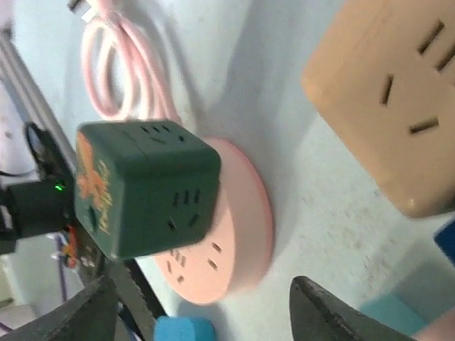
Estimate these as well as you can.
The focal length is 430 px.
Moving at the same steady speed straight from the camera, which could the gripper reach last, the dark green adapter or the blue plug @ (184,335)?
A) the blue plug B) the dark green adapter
A
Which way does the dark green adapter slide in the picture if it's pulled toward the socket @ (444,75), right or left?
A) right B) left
A
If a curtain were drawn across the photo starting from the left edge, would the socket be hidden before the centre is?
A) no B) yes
A
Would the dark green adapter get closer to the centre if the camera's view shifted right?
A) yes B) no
B
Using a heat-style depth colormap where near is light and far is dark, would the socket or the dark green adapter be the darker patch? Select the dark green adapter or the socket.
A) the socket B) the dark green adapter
B
